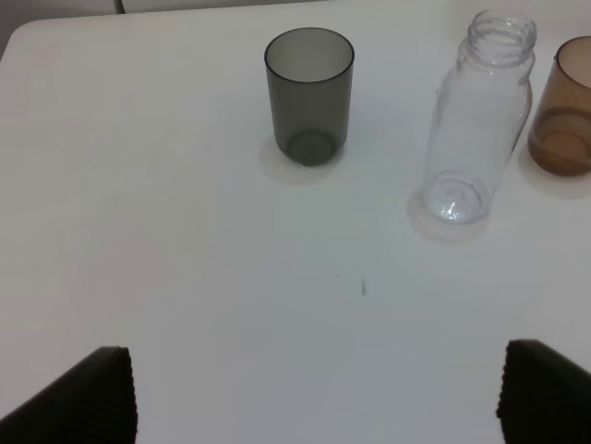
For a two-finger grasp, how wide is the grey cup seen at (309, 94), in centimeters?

6 centimeters

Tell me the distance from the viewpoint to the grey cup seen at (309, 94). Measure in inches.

16 inches

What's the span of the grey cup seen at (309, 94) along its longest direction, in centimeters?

11 centimeters

